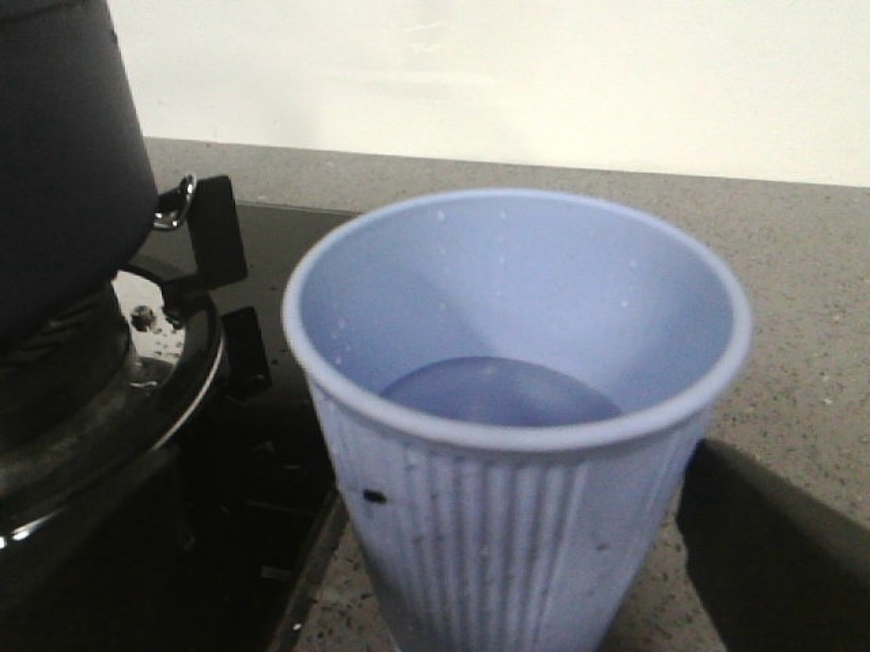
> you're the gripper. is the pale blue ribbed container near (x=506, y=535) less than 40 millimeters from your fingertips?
Yep.
